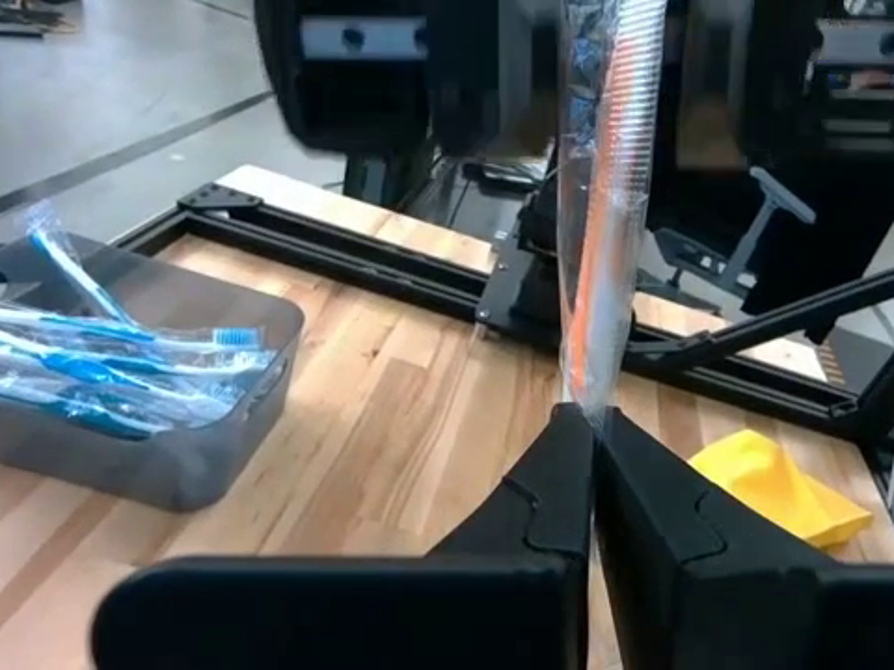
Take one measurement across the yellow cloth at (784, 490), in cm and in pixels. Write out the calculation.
Physical size ≈ 13.2 cm
Opposite edges: (716, 442), (851, 537)
Apparent size = sqrt((851 - 716)^2 + (537 - 442)^2) = 165 px
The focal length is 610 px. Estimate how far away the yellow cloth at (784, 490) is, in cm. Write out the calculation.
Distance = focal length * physical size / apparent size = 610 * 13.2 / 165 = 48.8 cm
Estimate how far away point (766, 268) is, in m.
1.985
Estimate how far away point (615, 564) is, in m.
0.085
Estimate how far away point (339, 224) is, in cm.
69.5
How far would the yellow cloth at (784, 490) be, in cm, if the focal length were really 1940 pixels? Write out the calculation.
Distance = focal length * physical size / apparent size = 1940 * 13.2 / 165 = 155.2 cm
